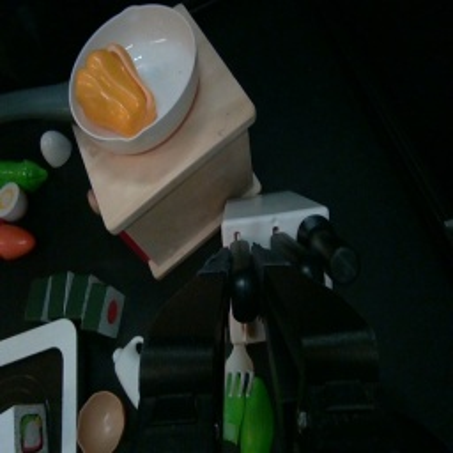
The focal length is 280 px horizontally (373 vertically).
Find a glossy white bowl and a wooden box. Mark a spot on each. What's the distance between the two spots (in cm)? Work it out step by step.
Glossy white bowl: pixel (167, 62), depth ≈ 24.0 cm
Wooden box: pixel (177, 168), depth ≈ 22.1 cm
Gap across the image ≈ 7.3 cm
Depth gap = 24.0 - 22.1 = 1.9 cm
Straight-line distance = √(gap across the image² + depth gap²) = √(7.3² + 1.9²) = 7.5 cm
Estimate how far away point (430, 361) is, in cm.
24.1
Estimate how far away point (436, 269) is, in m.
0.266
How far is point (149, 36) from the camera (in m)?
0.251
